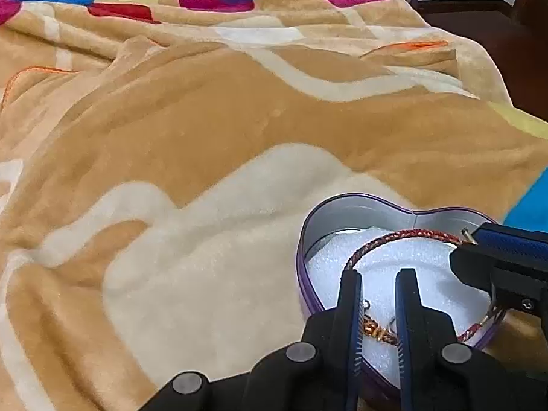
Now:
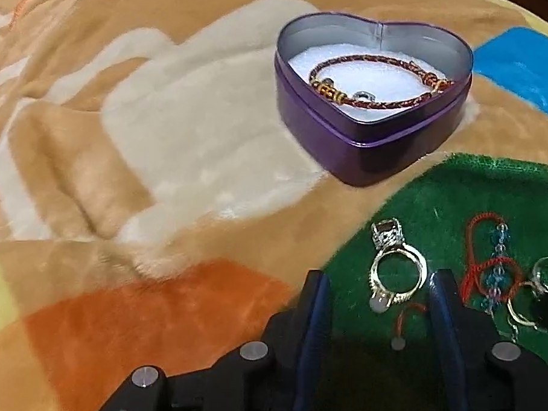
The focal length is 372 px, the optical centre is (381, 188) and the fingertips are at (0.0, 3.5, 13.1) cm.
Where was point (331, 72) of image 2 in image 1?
[361, 270]
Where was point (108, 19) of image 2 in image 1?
[99, 158]
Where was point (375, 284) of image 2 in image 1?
out of view
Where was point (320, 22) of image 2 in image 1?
[347, 205]
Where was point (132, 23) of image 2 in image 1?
[126, 172]
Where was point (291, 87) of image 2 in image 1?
[317, 298]
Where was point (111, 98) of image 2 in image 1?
[112, 273]
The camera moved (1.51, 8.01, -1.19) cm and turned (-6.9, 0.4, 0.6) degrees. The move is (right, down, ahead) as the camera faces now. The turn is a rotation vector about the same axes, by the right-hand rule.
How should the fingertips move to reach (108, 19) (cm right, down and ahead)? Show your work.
Match in image 1: (99, 158)
Lens distortion: too large to triangulate
Depth by eye ≈ 18.7 cm
Right of the camera ≈ -19.1 cm
Down from the camera ≈ -11.8 cm
From the fingertips = (right, down, depth) - fingertips = (-19.1, -11.8, 18.7) - (0.0, 3.5, 13.1) = (-19.1, -15.3, 5.6) cm
Between the fingers? no
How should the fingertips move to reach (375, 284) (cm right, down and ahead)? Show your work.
Match in image 1: out of view, so can't triangulate
Depth by eye ≈ 13.5 cm
Right of the camera = (x - centre x) * depth / focal length = (375 - 381) * 13.5 / 372 = -0.2 cm
Down from the camera = (y - centre y) * depth / focal length = (284 - 188) * 13.5 / 372 = 3.5 cm
From the fingertips = (right, down, depth) - fingertips = (-0.2, 3.5, 13.5) - (0.0, 3.5, 13.1) = (-0.2, 0.0, 0.4) cm
Between the fingers? yes
